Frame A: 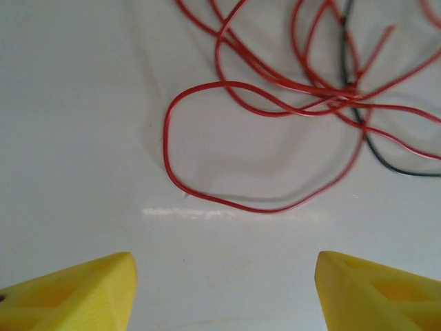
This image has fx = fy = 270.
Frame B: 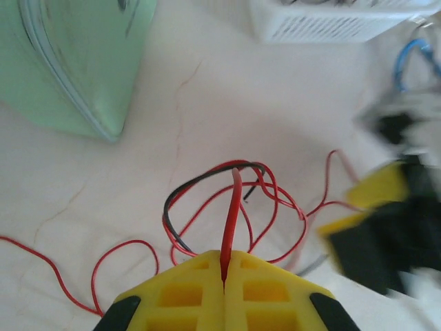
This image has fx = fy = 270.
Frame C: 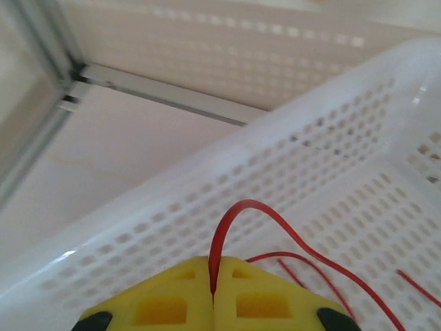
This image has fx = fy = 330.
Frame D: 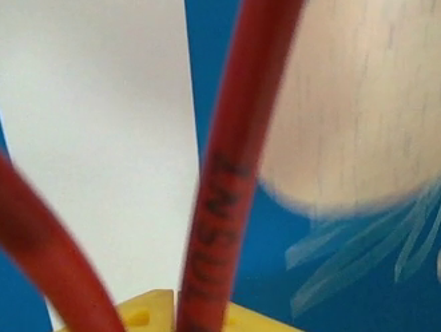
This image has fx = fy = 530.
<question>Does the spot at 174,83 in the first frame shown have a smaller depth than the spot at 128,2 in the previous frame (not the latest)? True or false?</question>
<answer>true</answer>
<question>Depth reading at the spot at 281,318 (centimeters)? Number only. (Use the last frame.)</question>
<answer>42.2</answer>
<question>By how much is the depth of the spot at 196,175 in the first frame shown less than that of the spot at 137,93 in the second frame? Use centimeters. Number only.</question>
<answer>18.7</answer>
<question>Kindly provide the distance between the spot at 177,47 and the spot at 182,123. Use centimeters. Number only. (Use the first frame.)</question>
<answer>4.4</answer>
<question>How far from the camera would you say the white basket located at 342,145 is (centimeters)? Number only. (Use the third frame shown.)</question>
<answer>24.5</answer>
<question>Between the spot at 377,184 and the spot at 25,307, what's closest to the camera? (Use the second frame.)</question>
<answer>spot at 377,184</answer>
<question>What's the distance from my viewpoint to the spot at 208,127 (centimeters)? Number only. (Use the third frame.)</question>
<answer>31.7</answer>
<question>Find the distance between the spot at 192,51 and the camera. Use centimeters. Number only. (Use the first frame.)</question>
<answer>15.8</answer>
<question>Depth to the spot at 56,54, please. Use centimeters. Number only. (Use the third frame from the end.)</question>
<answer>16.7</answer>
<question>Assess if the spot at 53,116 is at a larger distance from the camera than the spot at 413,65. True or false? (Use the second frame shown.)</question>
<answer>false</answer>
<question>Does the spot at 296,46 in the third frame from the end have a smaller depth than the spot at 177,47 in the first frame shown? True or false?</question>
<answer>false</answer>
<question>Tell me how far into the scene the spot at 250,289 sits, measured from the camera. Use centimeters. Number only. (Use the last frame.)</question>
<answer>40.6</answer>
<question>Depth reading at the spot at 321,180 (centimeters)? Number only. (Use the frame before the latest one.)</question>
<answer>26.1</answer>
